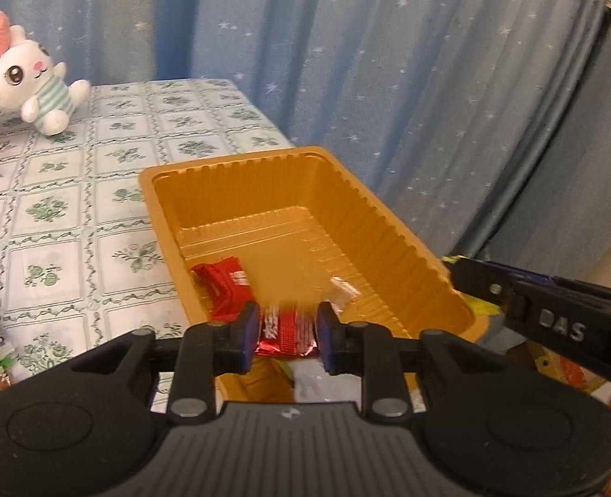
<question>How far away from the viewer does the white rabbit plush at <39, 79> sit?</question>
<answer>12.6 inches</answer>
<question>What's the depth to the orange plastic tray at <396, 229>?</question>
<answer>12.3 inches</answer>
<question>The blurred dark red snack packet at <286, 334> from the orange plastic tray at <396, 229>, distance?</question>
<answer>8.0 inches</answer>
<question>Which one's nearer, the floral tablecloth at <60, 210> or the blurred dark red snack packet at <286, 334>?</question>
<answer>the blurred dark red snack packet</answer>
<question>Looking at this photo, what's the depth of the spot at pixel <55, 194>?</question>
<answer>12.1 inches</answer>
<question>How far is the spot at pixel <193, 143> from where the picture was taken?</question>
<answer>17.2 inches</answer>
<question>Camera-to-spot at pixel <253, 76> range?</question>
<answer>27.5 inches</answer>
